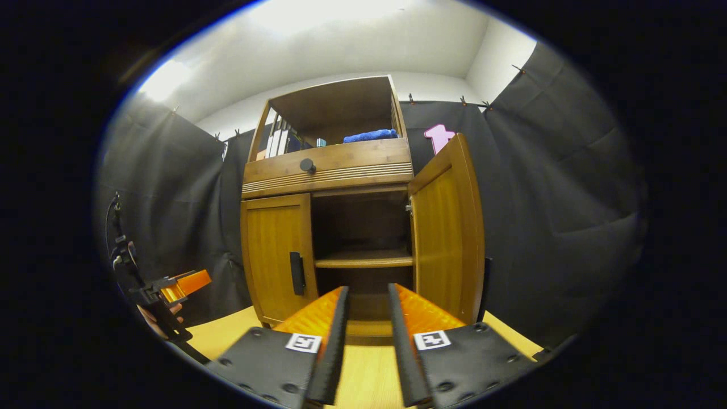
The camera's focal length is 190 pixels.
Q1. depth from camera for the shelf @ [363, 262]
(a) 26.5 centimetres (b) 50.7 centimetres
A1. b

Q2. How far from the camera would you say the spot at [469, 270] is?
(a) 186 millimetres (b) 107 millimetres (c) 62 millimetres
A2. a

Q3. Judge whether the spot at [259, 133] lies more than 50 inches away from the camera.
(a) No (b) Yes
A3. a

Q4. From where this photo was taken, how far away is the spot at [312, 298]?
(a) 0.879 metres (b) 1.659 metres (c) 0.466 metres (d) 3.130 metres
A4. c

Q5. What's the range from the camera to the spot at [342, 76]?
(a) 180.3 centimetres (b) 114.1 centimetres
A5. a

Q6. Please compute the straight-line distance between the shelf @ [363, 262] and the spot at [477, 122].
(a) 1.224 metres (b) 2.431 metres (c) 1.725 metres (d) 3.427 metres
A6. a

